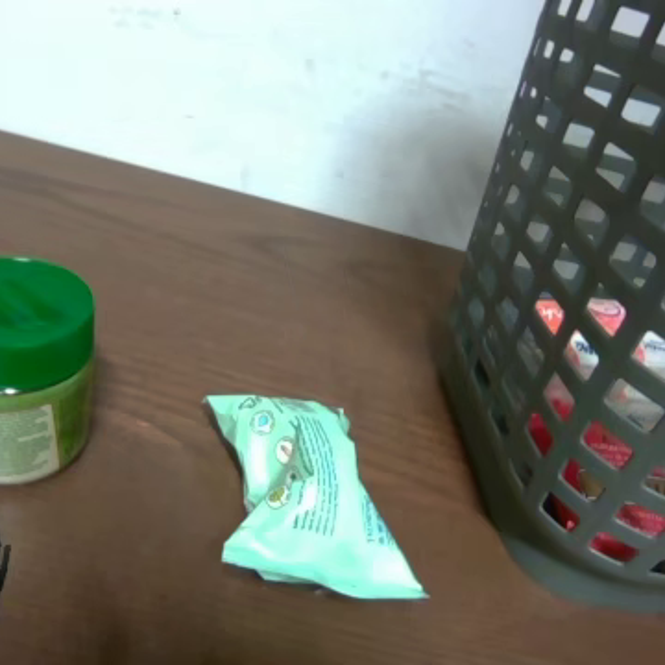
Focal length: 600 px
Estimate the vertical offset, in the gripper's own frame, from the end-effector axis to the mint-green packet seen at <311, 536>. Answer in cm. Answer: Move 10.7 cm down.
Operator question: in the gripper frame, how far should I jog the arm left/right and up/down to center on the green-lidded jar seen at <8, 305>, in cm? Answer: It's 11.4 cm to the left and 2.4 cm down.
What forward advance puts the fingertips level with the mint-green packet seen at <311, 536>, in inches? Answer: Roughly 4.3 in.
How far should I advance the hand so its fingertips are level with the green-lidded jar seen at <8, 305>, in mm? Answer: About 152 mm along the axis.
